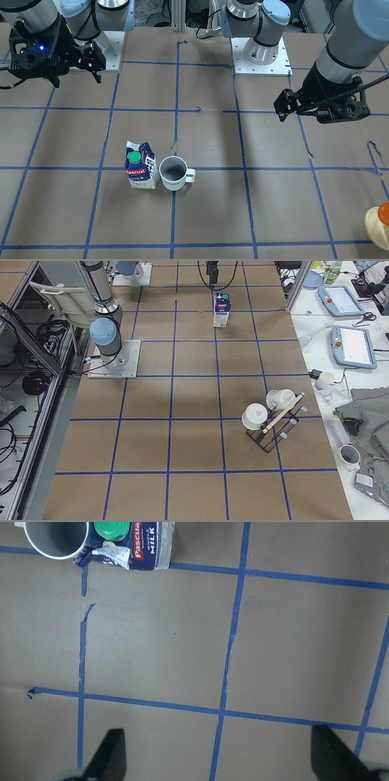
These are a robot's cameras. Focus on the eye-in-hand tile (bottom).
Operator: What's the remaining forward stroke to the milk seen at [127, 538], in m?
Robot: Approximately 0.132 m
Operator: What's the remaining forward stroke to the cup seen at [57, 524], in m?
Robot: Approximately 0.308 m
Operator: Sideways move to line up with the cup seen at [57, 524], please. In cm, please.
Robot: 21.2 cm left
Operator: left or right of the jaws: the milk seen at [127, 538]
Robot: Left
